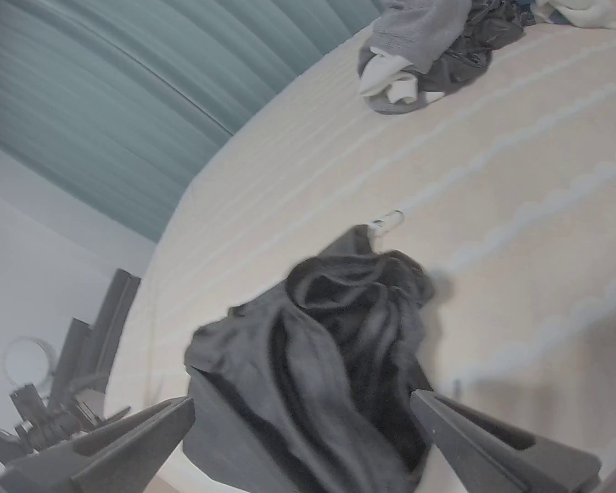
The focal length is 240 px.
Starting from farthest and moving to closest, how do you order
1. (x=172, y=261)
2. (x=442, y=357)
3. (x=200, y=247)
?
(x=172, y=261)
(x=200, y=247)
(x=442, y=357)

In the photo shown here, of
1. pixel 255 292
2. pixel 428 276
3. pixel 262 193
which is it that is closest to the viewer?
pixel 428 276

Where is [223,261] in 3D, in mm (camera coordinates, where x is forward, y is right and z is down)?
(427, -156, 27)

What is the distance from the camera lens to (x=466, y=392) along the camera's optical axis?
0.362 ft

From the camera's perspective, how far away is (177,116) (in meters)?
1.427

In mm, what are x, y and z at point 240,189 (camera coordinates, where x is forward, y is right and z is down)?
(590, -170, -146)

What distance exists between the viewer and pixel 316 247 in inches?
10.76

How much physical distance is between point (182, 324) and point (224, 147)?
114.8cm

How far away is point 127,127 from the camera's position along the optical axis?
4.660 feet

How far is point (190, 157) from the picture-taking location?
5.528 ft

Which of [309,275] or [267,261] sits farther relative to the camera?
[267,261]

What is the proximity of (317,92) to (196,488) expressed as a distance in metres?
0.896

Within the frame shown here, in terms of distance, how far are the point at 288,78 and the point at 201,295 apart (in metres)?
1.424

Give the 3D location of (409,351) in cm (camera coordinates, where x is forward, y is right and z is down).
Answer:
(12.7, 6.1, 6.1)

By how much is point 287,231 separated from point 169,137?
1.751 meters

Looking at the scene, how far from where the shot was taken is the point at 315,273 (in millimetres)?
155

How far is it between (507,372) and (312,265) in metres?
0.139

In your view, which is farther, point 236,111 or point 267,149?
point 236,111

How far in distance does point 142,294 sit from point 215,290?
0.735m

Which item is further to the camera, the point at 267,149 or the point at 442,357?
the point at 267,149

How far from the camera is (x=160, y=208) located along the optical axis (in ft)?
6.685

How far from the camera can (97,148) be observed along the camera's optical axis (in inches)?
58.26

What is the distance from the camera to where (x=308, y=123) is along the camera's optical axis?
52.5 cm
